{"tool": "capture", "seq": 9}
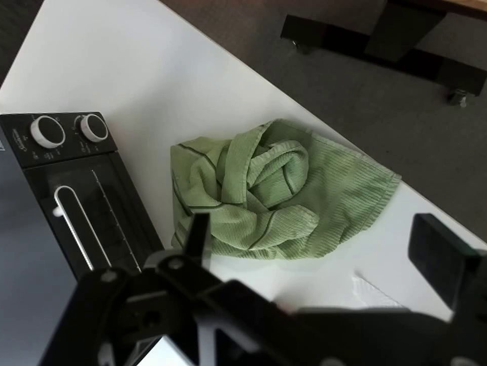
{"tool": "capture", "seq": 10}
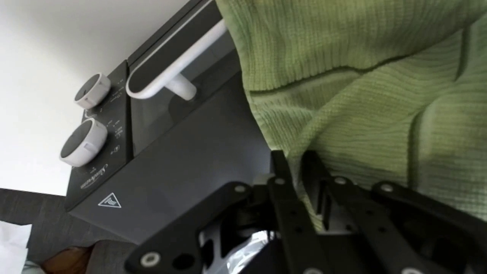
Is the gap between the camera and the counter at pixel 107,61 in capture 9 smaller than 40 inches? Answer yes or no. Yes.
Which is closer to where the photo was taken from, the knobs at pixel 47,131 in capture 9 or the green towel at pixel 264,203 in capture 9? The knobs.
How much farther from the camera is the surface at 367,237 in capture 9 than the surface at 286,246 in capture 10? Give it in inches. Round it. 20 inches.
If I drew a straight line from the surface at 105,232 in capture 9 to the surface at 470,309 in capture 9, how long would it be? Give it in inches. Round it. 20 inches.
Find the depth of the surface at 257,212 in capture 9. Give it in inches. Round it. 23 inches.
